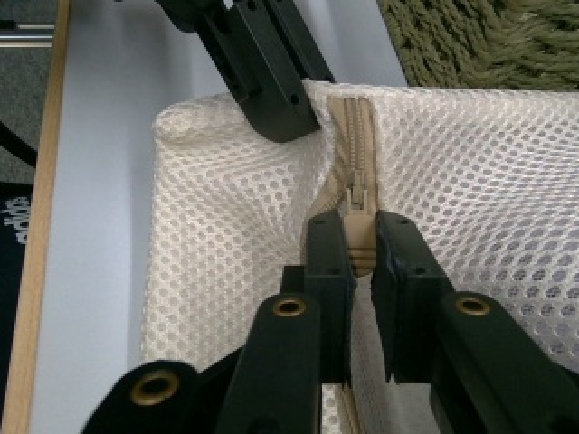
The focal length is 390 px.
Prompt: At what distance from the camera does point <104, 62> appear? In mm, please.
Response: About 191 mm

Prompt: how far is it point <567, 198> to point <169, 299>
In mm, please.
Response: About 121 mm

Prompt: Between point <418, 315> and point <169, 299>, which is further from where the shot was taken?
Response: Point <169, 299>

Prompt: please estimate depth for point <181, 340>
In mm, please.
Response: About 129 mm

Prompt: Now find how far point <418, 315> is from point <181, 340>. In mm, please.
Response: About 85 mm

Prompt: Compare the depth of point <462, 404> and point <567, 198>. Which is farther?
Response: Point <567, 198>

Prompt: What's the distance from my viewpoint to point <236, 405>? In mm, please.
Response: About 48 mm

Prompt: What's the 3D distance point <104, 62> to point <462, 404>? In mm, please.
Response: About 201 mm

